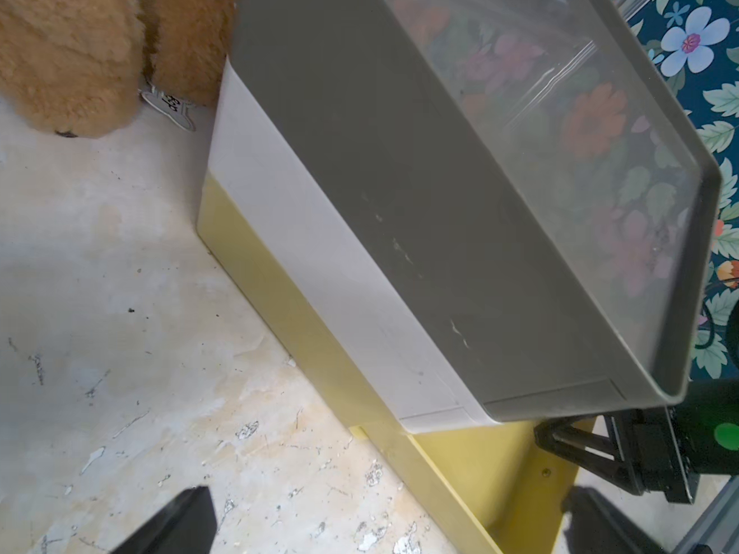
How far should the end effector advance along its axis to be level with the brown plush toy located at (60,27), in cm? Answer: Around 15.2 cm.
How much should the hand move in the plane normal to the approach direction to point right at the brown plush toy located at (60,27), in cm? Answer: Left: 16.1 cm; up: 11.5 cm.
